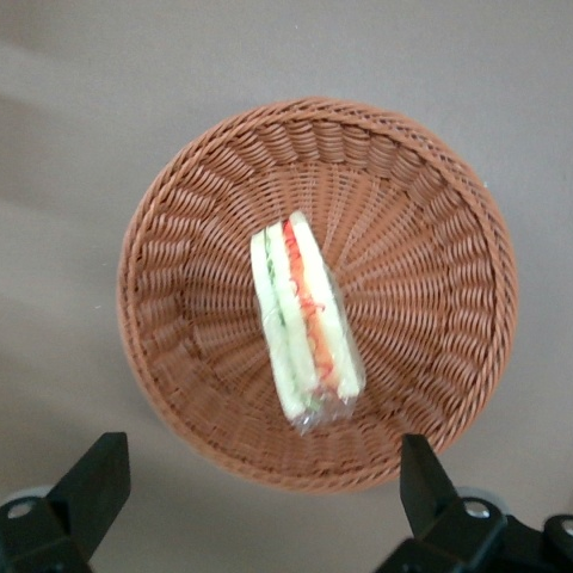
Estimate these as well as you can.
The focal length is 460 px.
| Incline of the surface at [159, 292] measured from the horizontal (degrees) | 61 deg |
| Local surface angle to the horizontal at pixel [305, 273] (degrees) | 38 deg |
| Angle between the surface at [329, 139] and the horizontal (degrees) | 60 deg |
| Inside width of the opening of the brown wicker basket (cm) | 27.3 cm |
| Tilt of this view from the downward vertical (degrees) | 10 deg |
